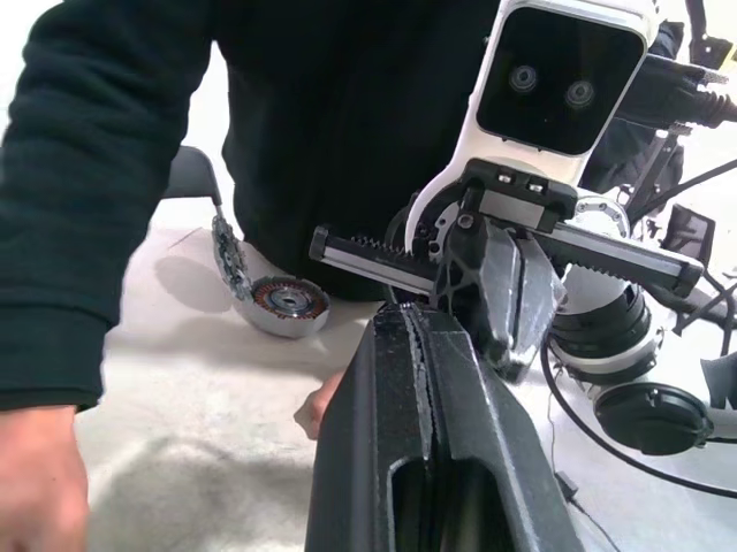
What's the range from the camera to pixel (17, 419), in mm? Close to 208 mm.
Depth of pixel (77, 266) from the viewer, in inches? The camera is 9.8 in from pixel (77, 266).
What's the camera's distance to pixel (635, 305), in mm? I'd estimate 238 mm.
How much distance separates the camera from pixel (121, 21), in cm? Depth: 27.8 cm.
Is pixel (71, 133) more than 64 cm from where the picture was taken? Nope.
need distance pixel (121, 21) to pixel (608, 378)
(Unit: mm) It comes to 366 mm.
